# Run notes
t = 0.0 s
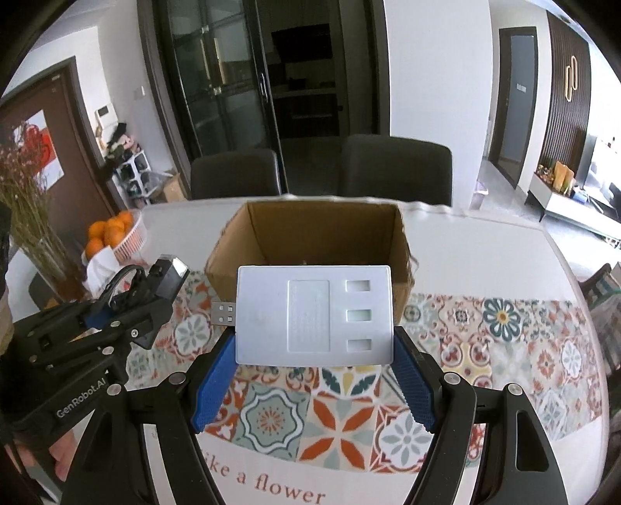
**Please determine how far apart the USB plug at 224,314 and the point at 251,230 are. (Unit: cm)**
Approximately 29.5 cm.

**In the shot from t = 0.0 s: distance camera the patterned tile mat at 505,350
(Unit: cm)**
Approximately 28.7 cm.

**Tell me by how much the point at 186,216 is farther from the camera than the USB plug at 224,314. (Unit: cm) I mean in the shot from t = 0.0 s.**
Approximately 55.9 cm.

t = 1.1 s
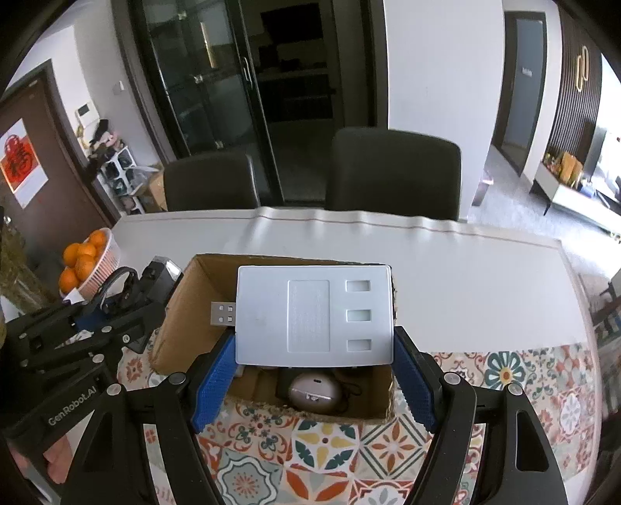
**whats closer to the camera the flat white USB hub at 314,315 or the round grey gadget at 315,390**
The flat white USB hub.

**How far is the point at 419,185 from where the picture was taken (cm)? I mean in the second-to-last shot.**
Approximately 68.9 cm.

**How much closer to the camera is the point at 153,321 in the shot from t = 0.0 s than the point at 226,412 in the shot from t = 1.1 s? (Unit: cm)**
16.2 cm.

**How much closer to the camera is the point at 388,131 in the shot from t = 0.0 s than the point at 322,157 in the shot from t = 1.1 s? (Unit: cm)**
100.4 cm.

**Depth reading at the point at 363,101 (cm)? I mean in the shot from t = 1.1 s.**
Approximately 113.7 cm.

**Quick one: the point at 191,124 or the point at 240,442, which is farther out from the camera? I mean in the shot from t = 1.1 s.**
The point at 191,124.

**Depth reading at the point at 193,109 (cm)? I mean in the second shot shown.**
Approximately 120.6 cm.

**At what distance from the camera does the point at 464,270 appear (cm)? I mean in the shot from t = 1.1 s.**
Approximately 39.1 cm.

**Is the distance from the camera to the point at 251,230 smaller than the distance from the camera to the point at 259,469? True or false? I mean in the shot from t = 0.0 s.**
False.

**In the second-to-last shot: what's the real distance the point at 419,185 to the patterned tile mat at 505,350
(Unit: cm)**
Approximately 57.0 cm.

